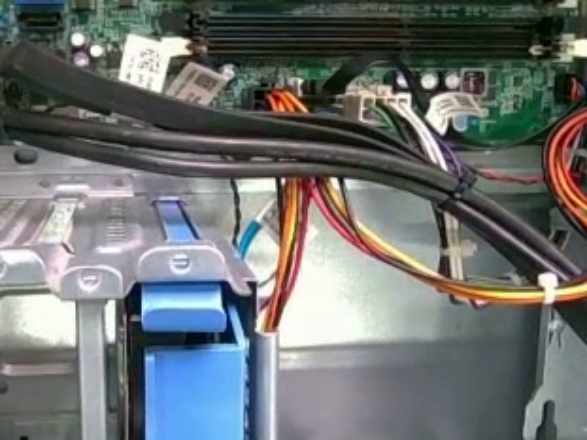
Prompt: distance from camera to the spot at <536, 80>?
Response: roughly 12.3 inches

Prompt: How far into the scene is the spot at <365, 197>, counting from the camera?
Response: roughly 12.6 inches

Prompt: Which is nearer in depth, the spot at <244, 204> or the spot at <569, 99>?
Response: the spot at <244, 204>

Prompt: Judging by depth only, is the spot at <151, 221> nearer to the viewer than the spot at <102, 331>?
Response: no

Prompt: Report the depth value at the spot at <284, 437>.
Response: roughly 13.0 inches

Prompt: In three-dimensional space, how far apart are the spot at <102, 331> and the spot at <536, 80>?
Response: roughly 8.9 inches

